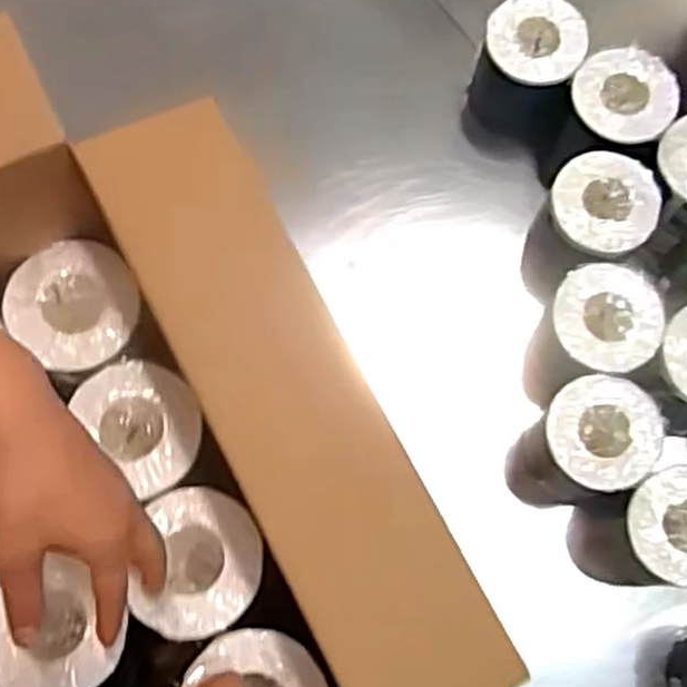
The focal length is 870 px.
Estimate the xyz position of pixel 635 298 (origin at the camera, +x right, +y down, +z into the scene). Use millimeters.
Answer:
(244, -37, 728)

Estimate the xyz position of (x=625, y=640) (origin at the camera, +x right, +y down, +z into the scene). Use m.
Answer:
(0.251, 0.265, 0.774)

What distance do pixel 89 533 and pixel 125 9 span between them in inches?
33.33

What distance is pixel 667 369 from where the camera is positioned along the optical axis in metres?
0.712

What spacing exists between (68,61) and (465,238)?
0.574 metres

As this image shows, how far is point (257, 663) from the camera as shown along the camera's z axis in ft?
1.768

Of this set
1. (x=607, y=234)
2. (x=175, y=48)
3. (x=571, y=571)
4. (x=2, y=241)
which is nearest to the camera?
(x=2, y=241)

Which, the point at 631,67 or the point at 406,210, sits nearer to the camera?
the point at 631,67

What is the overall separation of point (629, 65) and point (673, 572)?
1.449ft

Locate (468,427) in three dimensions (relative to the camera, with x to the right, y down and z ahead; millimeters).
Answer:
(127, 85, 883)

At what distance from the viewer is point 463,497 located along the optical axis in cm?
86.5

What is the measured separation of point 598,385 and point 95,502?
42.5cm

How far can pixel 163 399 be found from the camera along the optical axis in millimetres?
596

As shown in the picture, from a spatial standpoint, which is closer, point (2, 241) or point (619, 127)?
point (2, 241)

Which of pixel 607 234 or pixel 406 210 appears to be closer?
pixel 607 234

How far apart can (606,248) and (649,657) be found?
359 millimetres

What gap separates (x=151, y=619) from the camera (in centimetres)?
55.2

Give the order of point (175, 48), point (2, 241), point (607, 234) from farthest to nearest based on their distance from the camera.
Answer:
point (175, 48) > point (607, 234) > point (2, 241)

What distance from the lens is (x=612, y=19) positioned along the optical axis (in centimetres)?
97.5

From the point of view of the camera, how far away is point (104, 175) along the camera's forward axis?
1.749ft

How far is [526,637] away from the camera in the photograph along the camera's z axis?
798 mm

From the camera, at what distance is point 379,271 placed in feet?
2.929

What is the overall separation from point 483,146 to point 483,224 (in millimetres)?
85
